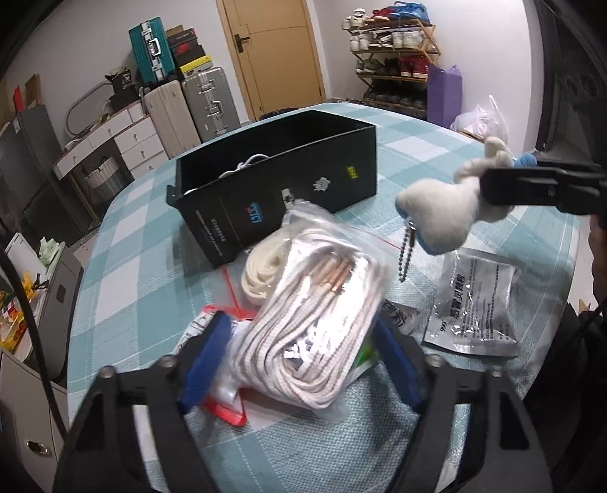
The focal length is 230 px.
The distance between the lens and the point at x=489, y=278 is 4.9 in.
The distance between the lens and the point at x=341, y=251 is 4.8 in.
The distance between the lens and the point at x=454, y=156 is 10.6 in.
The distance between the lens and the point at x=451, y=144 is 11.8 in.
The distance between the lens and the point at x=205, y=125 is 59.7 in.
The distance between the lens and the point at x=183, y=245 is 8.9 in.
